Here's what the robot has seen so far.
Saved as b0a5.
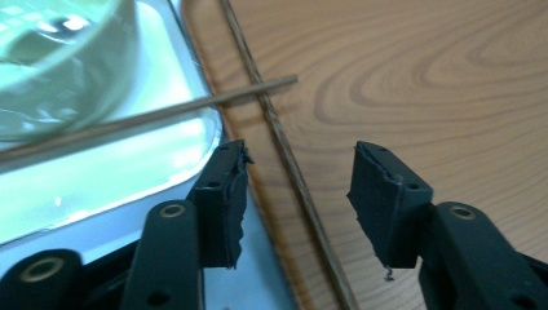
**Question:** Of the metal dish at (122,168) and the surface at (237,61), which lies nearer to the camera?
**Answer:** the metal dish at (122,168)

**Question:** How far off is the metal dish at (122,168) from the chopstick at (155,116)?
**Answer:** 35 millimetres

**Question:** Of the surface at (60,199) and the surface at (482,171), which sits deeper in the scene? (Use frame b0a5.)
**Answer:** the surface at (482,171)

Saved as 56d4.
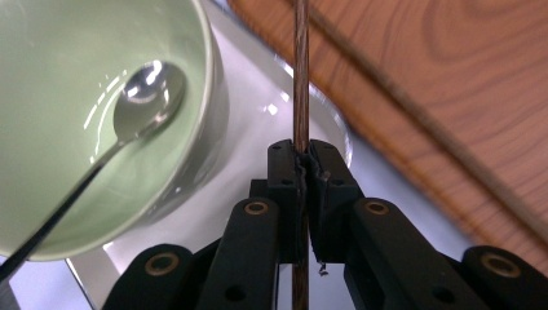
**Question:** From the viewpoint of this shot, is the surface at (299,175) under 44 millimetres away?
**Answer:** nope

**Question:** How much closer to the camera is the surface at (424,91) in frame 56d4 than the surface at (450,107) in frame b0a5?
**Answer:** 40 millimetres

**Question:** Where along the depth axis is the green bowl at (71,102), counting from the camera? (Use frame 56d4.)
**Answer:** 152 millimetres

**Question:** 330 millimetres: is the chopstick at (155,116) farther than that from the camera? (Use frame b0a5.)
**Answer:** nope

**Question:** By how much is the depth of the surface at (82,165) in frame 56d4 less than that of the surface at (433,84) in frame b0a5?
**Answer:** 28 millimetres

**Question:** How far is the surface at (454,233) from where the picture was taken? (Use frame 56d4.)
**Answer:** 125 millimetres

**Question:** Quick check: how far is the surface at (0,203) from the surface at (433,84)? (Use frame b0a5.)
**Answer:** 249 millimetres

